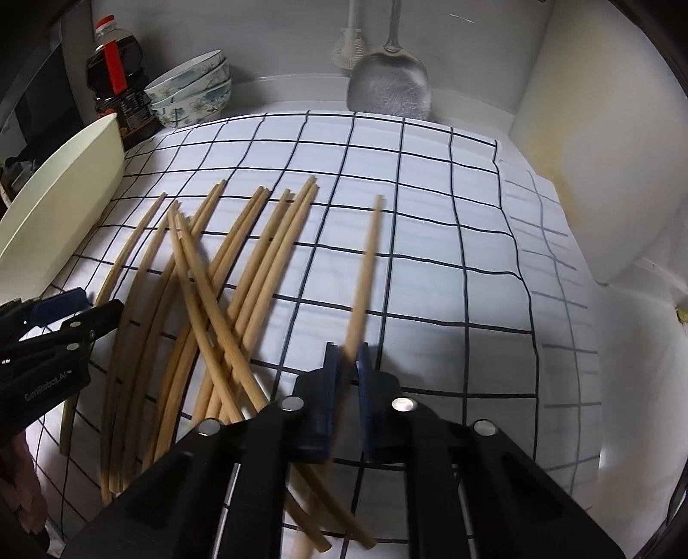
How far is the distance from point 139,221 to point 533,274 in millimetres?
327

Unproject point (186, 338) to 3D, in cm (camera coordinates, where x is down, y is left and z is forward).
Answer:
(2.5, 8.9, 12.8)

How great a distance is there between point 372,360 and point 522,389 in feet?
0.290

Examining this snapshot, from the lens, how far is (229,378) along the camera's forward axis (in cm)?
11.7

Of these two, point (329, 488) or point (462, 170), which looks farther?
point (462, 170)

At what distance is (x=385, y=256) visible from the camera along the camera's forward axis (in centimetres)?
16.0

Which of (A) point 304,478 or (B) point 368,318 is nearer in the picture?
(A) point 304,478

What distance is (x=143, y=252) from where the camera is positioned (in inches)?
6.31

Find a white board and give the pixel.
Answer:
(602, 151)

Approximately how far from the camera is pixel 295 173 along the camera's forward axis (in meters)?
0.203

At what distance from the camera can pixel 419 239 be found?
0.550 ft

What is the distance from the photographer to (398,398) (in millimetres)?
79

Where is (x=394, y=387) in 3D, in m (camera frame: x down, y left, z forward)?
(0.034, -0.018, 0.091)

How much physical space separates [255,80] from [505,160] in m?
0.368

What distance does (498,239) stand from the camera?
0.556 ft

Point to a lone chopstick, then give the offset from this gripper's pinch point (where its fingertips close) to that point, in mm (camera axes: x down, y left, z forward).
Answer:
(363, 275), offset (-47, -9, 24)

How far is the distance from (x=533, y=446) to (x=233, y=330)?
0.584 feet

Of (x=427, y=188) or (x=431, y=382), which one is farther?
(x=427, y=188)

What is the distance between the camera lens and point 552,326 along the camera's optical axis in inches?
5.42
